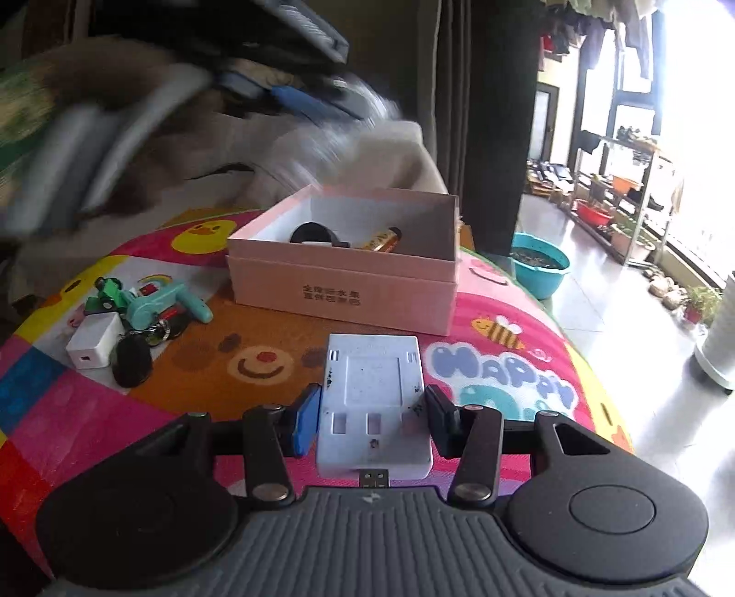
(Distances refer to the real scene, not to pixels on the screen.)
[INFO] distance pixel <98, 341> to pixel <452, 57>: 34.8 inches
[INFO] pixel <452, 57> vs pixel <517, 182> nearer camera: pixel <452, 57>
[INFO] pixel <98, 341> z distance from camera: 8.7 inches
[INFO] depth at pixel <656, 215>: 61.9 inches
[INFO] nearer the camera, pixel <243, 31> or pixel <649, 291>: pixel <243, 31>
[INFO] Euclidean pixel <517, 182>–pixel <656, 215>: 58.9 inches
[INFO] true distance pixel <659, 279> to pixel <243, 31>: 88.5 inches
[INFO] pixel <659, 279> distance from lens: 58.7 inches
